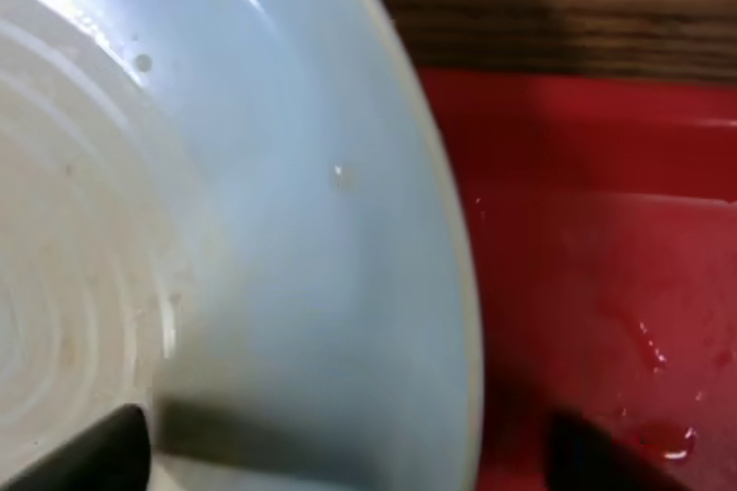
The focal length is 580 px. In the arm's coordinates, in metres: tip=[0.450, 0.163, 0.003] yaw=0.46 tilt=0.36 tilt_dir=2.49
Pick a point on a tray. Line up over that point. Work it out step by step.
Tray: pixel (676, 294)
Where the gripper would land: (353, 414)
Gap right in the image ≈ 0.052 m
Gap up in the image ≈ 0.023 m
Image right, in the arm's axes = (cos(yaw), sin(yaw)) = (cos(0.46), sin(0.46)) = (0.896, 0.444)
Image up, in the arm's axes = (-sin(yaw), cos(yaw)) = (-0.444, 0.896)
Move = gap right × image right + gap up × image up = 0.052 × (0.896, 0.444) + 0.023 × (-0.444, 0.896) = (0.036, 0.044) m
Goal = tip + move = (0.450, 0.163) + (0.036, 0.044) = (0.486, 0.207) m
Distance to move = √(0.036² + 0.044²) = 0.057 m
Lined up already (within 0.02 m)? 0.057 ≥ 0.02, so no
